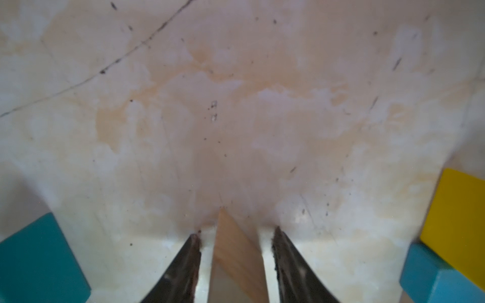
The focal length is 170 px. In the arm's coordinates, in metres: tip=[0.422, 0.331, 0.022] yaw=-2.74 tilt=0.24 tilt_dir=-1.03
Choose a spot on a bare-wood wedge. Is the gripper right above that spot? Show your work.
Bare-wood wedge: pixel (236, 261)
Where the gripper would land: (237, 242)
Offset right in the image ≈ 0.000 m
Offset up in the image ≈ 0.000 m
Image right, in the arm's axes = (cos(yaw), sin(yaw)) = (cos(-2.74), sin(-2.74)) = (-0.920, -0.391)
Image up, in the arm's axes = (-sin(yaw), cos(yaw)) = (0.391, -0.920)
Move = offset right * image right + offset up * image up = 0.000 * (-0.920, -0.391) + 0.000 * (0.391, -0.920) = (0.000, 0.000) m
Target = tip + move = (0.422, 0.331) + (0.000, 0.000) = (0.422, 0.331) m
Distance to move = sqrt(0.000^2 + 0.000^2) = 0.000 m
Lined up (within 0.02 m)? 0.000 < 0.02, so yes
